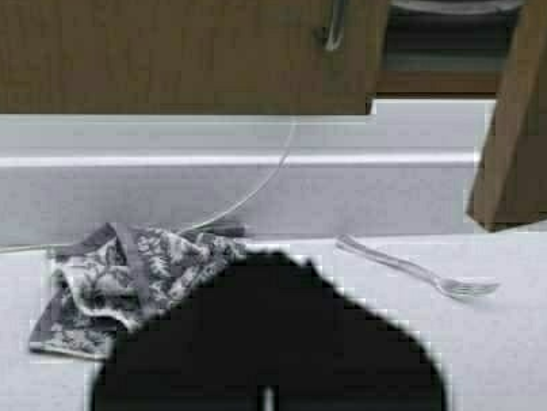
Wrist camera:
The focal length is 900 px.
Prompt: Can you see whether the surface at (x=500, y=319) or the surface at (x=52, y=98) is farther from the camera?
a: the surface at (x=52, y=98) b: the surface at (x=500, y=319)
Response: b

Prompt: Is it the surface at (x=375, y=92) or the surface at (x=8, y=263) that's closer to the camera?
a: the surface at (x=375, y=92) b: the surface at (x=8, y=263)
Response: a

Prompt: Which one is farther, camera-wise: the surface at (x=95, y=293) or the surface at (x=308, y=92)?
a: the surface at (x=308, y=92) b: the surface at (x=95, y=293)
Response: b

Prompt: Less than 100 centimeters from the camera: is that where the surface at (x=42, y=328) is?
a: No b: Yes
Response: b

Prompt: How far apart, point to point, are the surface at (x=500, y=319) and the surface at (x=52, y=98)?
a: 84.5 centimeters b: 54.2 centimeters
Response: b

